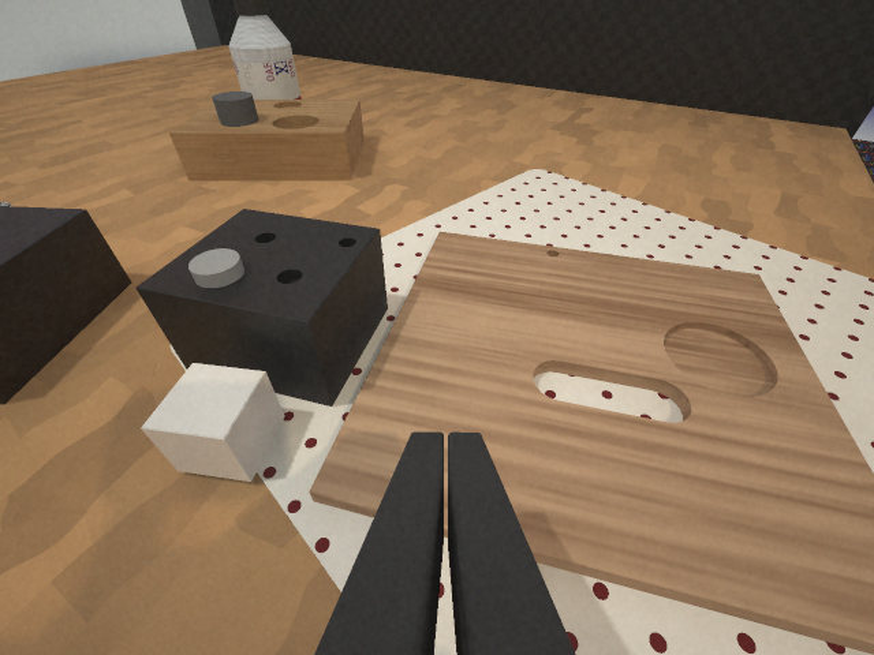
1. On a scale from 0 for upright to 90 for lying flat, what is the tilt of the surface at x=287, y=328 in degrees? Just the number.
0
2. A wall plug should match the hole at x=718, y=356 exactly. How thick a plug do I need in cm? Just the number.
5.1
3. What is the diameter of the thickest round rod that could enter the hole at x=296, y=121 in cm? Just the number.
4.2
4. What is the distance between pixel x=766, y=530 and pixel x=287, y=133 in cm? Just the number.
40.4
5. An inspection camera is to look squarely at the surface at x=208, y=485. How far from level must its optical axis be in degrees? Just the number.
90
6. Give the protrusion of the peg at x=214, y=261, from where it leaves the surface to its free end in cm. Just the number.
0.7
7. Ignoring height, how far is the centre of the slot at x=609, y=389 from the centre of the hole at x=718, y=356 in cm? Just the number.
6.5
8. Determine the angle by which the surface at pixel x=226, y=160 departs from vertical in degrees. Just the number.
0
